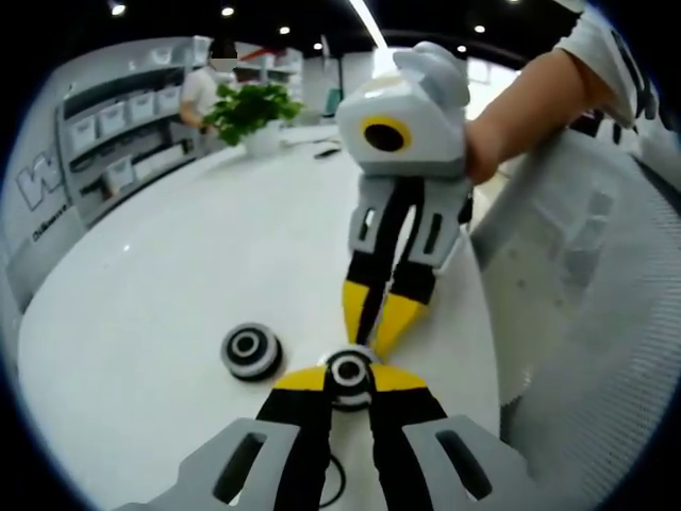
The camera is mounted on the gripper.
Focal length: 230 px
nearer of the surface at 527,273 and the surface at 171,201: The surface at 171,201
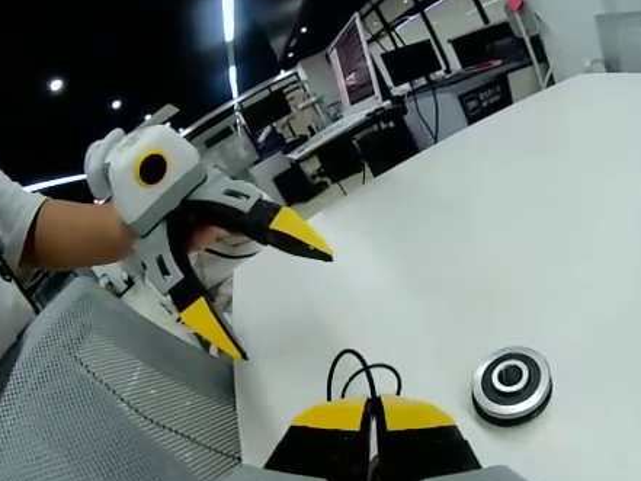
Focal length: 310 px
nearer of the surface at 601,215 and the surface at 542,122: The surface at 601,215
